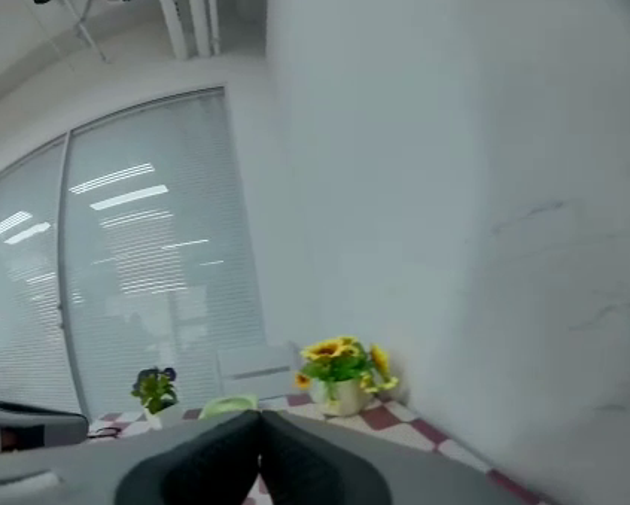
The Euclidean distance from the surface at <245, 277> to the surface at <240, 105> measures 0.988 m.
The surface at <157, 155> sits 1.009 m from the camera.
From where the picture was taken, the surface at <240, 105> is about 1.169 m away.
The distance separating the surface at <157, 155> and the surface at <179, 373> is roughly 1.138 m.
